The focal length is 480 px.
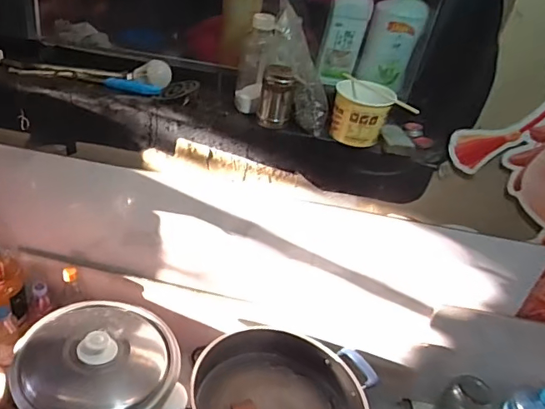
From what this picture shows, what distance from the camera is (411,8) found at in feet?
3.235

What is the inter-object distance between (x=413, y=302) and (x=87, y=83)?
83.5 centimetres

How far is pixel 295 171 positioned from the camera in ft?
3.206

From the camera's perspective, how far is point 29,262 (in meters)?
1.051

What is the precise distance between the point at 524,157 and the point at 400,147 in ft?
0.722

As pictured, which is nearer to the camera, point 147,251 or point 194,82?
point 194,82

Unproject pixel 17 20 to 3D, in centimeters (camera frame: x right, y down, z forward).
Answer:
(-54.8, -39.3, 94.3)

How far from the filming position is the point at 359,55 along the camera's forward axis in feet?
3.473

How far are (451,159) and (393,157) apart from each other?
0.100m

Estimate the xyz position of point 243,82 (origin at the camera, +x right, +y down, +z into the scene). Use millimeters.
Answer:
(-66, -246, 966)

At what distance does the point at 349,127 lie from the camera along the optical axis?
0.904 meters

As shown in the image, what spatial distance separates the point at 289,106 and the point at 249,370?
22.68 inches

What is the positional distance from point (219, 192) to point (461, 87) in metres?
0.487

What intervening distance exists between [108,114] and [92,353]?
1.532ft

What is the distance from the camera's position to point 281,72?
90.2cm

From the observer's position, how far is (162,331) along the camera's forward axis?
3.057 ft

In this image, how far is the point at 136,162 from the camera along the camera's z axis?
0.973 meters

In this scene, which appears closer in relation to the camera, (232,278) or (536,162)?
(536,162)

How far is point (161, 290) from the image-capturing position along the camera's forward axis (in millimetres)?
1095

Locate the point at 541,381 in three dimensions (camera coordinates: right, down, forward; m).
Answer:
(0.592, 0.401, 1.190)
